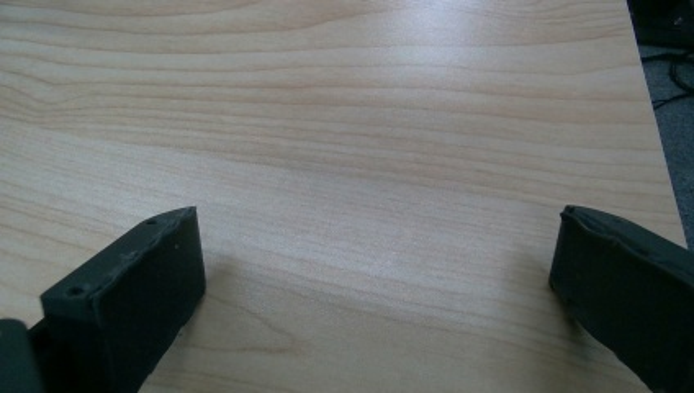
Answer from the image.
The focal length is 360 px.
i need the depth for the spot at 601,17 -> ~153 millimeters
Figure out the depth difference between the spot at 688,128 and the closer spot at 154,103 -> ~722 millimeters
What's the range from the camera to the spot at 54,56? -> ~161 millimeters
